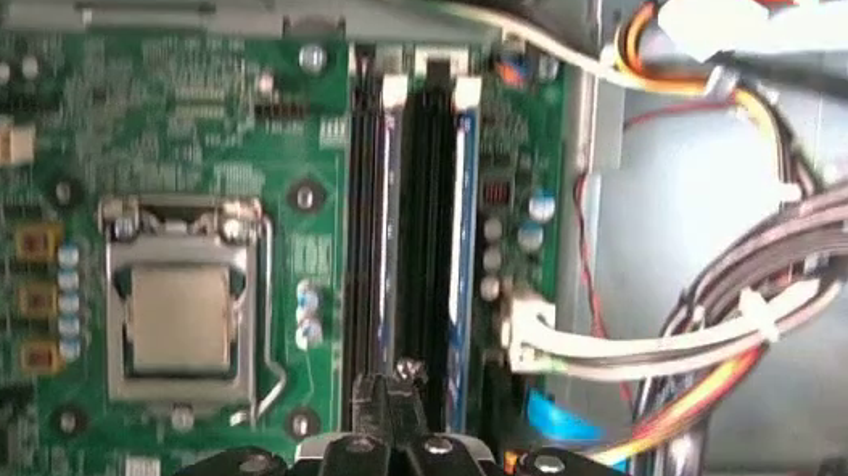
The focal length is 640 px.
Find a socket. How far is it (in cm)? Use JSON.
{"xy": [181, 312], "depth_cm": 19.7}
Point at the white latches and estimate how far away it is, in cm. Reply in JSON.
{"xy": [393, 94], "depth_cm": 18.2}
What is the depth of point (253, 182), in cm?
19.9
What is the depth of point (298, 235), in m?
0.201
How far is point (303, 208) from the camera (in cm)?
20.0
